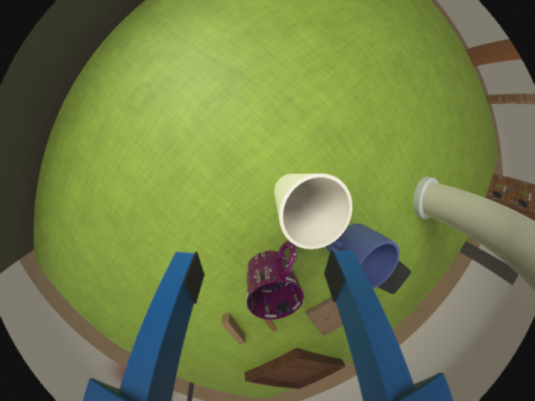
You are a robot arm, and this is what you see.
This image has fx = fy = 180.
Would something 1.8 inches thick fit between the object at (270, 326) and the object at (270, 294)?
yes

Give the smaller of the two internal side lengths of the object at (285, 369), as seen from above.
7.6 inches

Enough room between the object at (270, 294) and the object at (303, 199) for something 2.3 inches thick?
no

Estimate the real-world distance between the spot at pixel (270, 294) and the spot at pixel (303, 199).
6.3 inches

